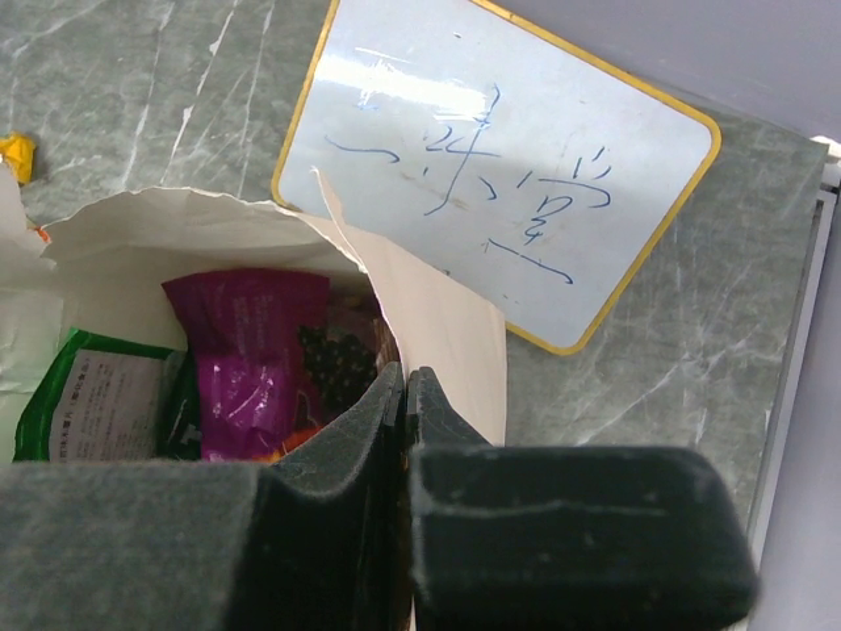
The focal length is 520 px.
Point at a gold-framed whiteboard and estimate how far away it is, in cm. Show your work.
Pixel: (514, 145)
Endpoints: (310, 64), (652, 246)
Size in the image = √((652 − 310)² + (246 − 64)²) = 387 px
Real size ≈ 30.0 cm
Distance = focal length × real size / size in the image = 520 × 30.0 / 387 = 40.3 cm
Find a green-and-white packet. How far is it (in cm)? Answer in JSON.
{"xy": [100, 401], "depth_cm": 25.7}
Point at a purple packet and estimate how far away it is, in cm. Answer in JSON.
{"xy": [250, 355], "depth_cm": 29.5}
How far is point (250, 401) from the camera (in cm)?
28.7
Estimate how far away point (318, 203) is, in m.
0.438
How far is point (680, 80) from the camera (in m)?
0.499
